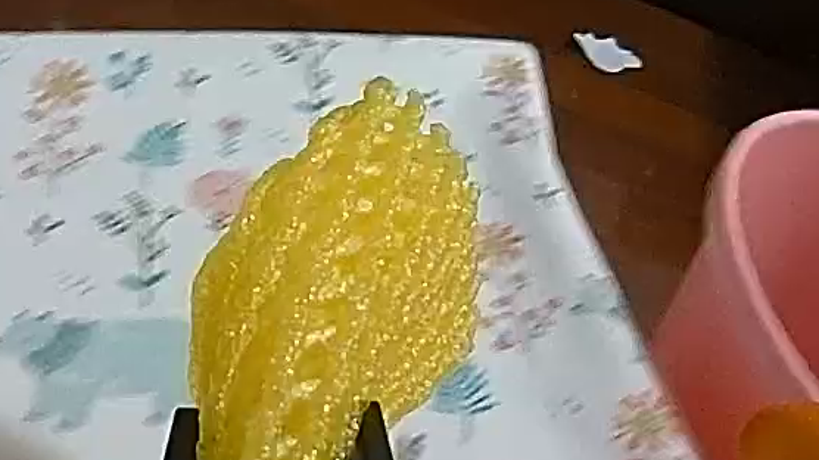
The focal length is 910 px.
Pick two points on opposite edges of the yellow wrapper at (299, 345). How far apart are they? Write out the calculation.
True size ≈ 3.5 cm
Endpoints: (194, 282), (409, 411)
Size in the image = √((409 - 194)² + (411 - 282)²) = 251 px
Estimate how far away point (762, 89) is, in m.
1.315
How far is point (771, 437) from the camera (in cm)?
15.4
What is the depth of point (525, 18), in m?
1.367
